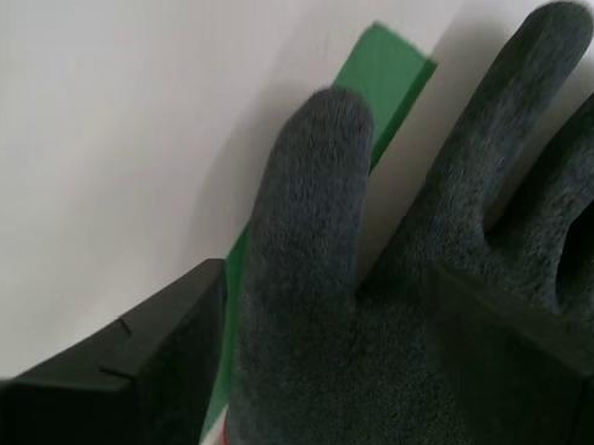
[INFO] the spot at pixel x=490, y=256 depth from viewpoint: 0.133 m
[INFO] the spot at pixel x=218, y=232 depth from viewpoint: 0.149 m
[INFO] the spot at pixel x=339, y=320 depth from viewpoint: 0.128 m
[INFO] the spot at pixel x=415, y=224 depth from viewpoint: 0.135 m
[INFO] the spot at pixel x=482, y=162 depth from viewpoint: 0.130 m
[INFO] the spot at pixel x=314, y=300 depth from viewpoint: 0.127 m
